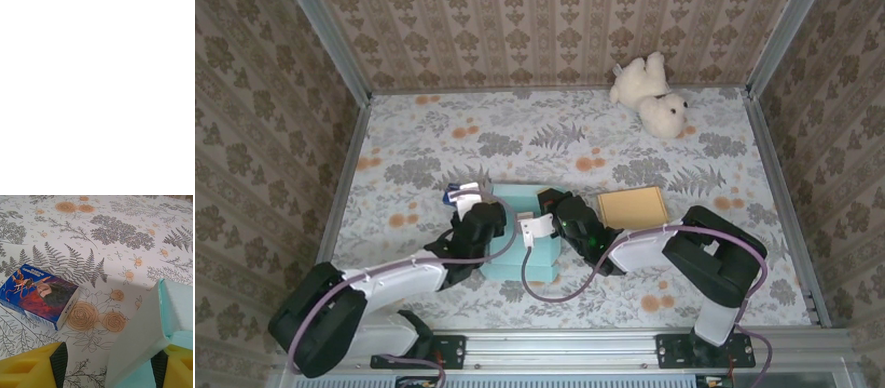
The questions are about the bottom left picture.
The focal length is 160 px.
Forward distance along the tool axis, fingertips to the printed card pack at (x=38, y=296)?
roughly 79 millimeters

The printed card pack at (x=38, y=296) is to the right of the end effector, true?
no

